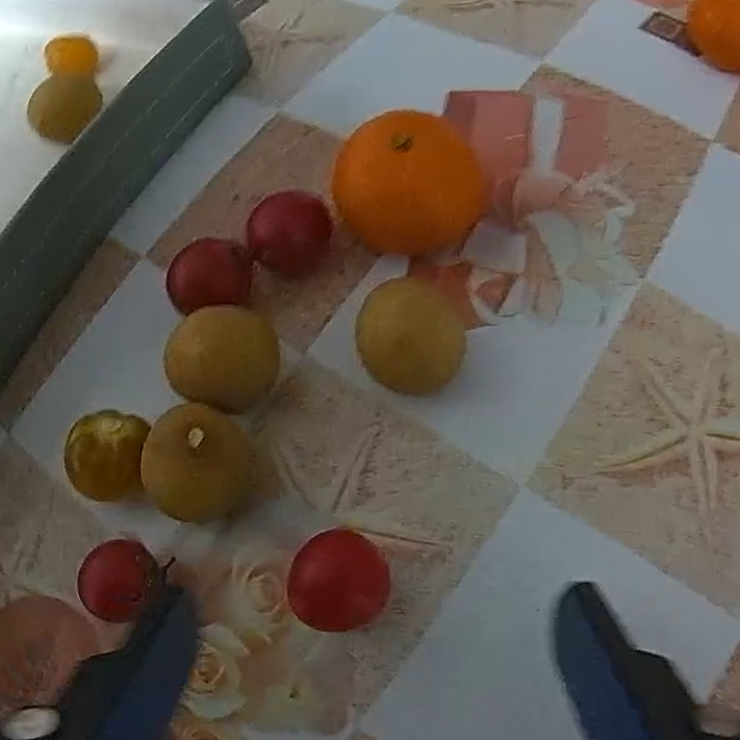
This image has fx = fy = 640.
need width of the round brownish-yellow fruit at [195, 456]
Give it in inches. 1.0 in
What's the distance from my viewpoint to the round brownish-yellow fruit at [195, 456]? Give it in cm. 13.4 cm
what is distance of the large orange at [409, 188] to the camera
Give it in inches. 5.7 in
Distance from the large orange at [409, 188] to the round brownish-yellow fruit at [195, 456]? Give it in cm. 7.9 cm
